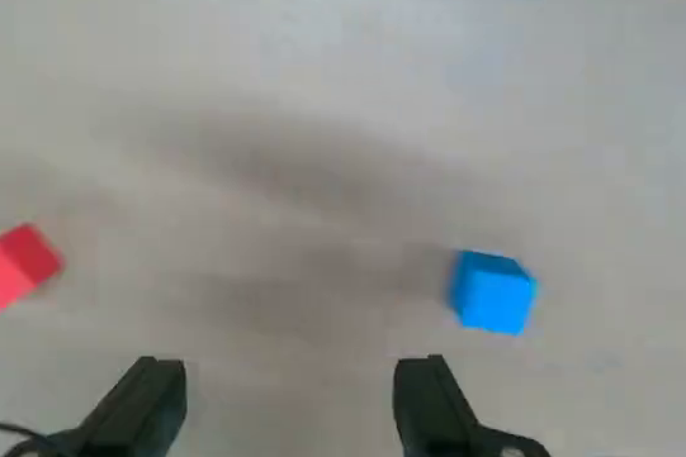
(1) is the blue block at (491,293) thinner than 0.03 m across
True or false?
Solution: false
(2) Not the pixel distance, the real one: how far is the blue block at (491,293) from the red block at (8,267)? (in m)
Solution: around 0.270 m
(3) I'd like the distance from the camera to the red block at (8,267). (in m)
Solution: around 0.270 m
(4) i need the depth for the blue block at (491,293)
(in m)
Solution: around 0.276 m
